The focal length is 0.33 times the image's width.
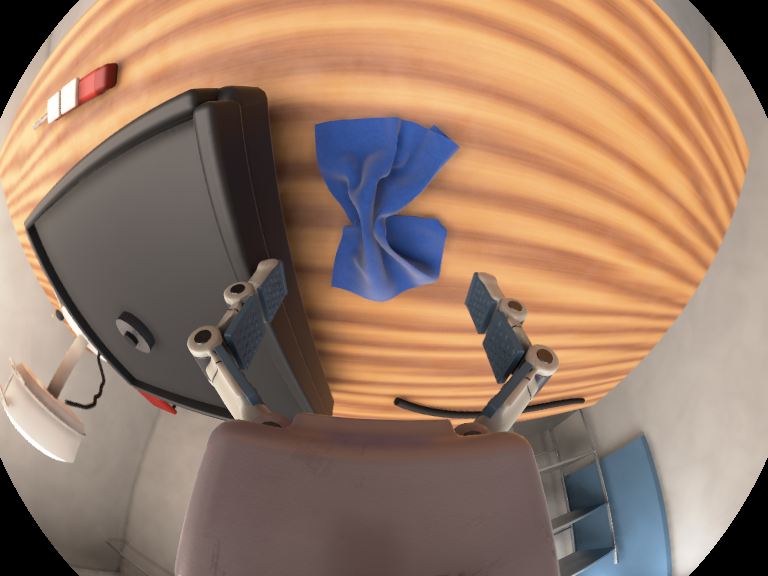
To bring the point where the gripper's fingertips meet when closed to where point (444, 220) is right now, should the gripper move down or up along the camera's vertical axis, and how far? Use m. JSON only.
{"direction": "up", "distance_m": 0.054}

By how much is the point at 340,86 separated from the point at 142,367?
19.47 inches

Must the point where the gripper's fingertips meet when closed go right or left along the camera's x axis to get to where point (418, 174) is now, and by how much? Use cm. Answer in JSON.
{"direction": "right", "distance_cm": 2.8}

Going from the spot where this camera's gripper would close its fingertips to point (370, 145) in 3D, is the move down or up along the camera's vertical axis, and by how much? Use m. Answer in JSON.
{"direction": "up", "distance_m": 0.101}

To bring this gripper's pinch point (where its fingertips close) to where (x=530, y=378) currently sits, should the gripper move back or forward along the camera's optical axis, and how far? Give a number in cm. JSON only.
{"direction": "back", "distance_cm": 6.4}

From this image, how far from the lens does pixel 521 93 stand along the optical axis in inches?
5.21

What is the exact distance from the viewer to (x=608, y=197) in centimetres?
17.6

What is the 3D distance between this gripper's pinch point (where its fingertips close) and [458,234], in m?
0.11

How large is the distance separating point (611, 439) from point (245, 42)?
268.9cm

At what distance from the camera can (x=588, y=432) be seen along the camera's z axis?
137.7 cm

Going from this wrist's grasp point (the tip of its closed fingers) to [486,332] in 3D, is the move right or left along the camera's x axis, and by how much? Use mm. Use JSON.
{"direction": "right", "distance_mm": 58}

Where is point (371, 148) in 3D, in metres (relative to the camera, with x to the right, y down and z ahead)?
(-0.009, -0.102, 0.166)

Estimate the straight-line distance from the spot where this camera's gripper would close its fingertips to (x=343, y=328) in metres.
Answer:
0.17

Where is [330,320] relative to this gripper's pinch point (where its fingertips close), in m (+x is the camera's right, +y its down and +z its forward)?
(-0.059, 0.041, 0.148)

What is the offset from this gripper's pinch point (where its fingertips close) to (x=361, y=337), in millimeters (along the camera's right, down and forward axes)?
(-24, 64, 166)

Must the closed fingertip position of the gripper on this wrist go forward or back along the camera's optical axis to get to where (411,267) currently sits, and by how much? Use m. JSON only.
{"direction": "forward", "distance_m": 0.069}

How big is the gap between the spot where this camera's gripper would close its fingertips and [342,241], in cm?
9.5

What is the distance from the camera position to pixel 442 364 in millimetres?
344

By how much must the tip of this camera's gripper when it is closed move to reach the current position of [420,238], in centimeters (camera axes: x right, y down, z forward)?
(3.6, -4.0, 7.7)

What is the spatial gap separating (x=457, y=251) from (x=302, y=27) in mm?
233
